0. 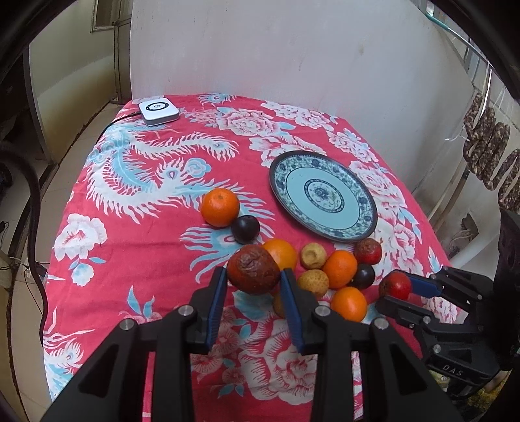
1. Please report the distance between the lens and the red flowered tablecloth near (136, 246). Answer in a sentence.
Its depth is about 15.2 centimeters.
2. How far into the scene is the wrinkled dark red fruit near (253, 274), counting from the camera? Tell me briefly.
Roughly 10.8 centimeters from the viewpoint.
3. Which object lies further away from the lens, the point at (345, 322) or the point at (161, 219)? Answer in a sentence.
That would be the point at (161, 219).
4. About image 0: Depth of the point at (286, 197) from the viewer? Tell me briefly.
21.2 centimeters or so.
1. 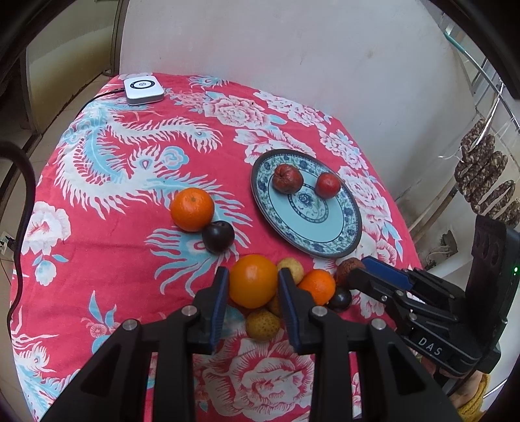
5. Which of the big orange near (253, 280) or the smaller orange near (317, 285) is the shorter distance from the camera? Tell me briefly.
Looks like the big orange.
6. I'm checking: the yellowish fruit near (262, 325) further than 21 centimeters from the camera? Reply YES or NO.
NO
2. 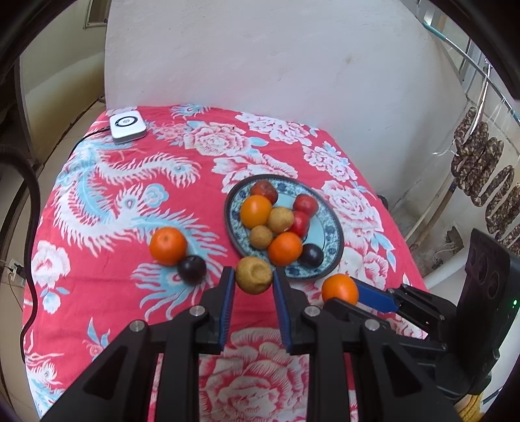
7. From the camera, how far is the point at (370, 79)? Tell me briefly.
Roughly 35.6 centimeters.
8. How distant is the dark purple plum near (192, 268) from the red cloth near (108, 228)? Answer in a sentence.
It comes to 10.9 centimeters.
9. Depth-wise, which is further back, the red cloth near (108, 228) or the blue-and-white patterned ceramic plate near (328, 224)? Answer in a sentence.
The farther one is the blue-and-white patterned ceramic plate.
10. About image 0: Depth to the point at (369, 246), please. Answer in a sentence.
The depth is 16.9 centimeters.
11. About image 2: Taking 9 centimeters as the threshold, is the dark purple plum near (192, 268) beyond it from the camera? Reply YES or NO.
YES
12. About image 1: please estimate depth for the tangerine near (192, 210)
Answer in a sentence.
The tangerine near (192, 210) sits about 14.0 centimeters away.
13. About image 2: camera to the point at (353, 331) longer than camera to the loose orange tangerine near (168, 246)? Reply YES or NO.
NO
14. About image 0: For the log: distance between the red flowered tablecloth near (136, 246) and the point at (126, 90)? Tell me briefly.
About 208.9 centimeters, straight-line.
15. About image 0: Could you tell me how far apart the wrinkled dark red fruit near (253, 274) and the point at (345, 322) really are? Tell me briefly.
Roughly 5.6 centimeters in a straight line.
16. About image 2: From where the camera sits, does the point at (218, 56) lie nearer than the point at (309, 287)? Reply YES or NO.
NO
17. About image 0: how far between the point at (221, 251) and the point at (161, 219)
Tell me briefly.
Just about 6.5 centimeters.
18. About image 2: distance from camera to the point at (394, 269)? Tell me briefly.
Depth: 24.6 centimeters.
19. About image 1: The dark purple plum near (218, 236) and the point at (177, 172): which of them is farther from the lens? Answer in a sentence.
That's the point at (177, 172).
